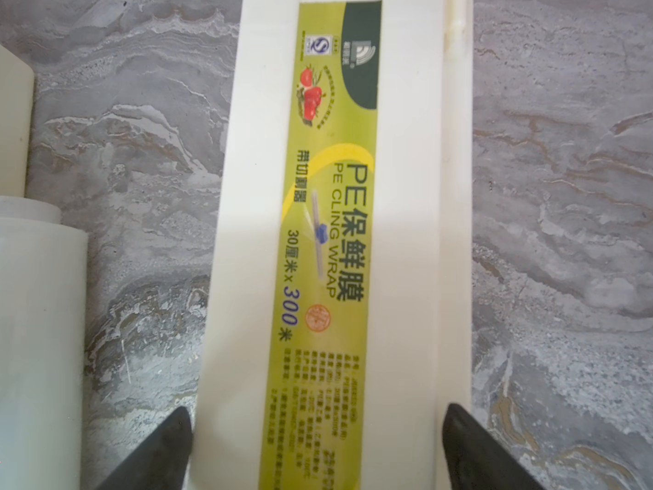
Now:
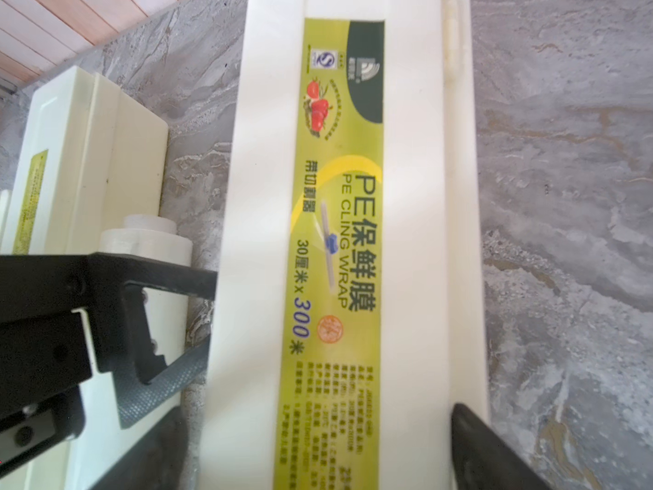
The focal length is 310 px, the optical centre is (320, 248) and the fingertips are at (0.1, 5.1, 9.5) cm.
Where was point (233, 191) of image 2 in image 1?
[226, 182]
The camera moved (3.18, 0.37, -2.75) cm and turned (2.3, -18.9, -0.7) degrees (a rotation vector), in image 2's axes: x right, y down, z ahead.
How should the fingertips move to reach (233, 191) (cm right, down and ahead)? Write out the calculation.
Match in image 1: (226, 182)
Lens distortion: small
With the camera's turn undone = (226, 182) rotated by (-2.3, 18.9, 0.7) degrees = (332, 197)
Shift in x = 332 - 233 = 99 px
Pixels from centre = 332 - 320 = 12 px
Depth = (focal length * move right - pixels from centre * move ahead) / shift = (310 * 3.18 - 12 * (-2.75)) / 99 = (985.8 - (-33)) / 99 = 1018.8 / 99 = 10.3 cm
Right of the camera = (x - centre x) * depth / focal length = (233 - 320) * 10.3 / 310 = -2.9 cm
Down from the camera = (y - centre y) * depth / focal length = (191 - 248) * 10.3 / 310 = -1.9 cm
From the fingertips = (right, down, depth) - fingertips = (-2.9, -1.9, 10.3) - (0.1, 5.1, 9.5) = (-3.0, -7.0, 0.8) cm
Between the fingers? no
